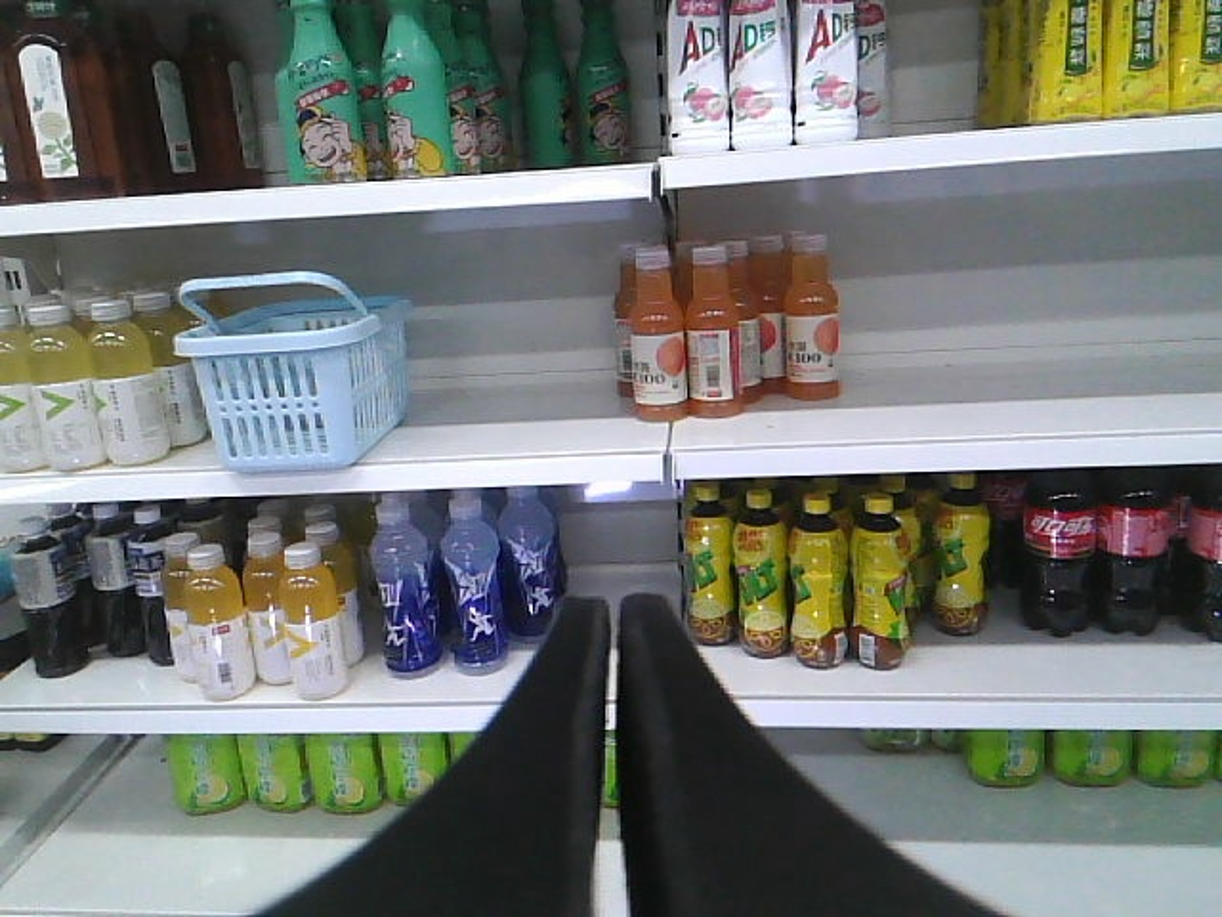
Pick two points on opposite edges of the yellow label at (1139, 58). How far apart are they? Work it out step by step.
Real span ≈ 5.9 cm
Edge pixels: (1104, 58), (1167, 58)
Apparent span = 1167 - 1104 = 63 px
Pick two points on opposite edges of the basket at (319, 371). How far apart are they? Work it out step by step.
Real span ≈ 24.8 cm
Edge pixels: (195, 371), (405, 371)
Apparent span = 405 - 195 = 210 px
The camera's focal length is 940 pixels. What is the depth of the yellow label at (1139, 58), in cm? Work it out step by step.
Depth = focal length · real span / apparent span = 940 · 5.9 / 63 = 88.0 cm
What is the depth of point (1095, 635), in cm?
113.1
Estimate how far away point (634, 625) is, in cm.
11.1
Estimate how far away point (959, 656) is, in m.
1.108
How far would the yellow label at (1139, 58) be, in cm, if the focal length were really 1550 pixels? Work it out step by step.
Depth = focal length · real span / apparent span = 1550 · 5.9 / 63 = 145.2 cm
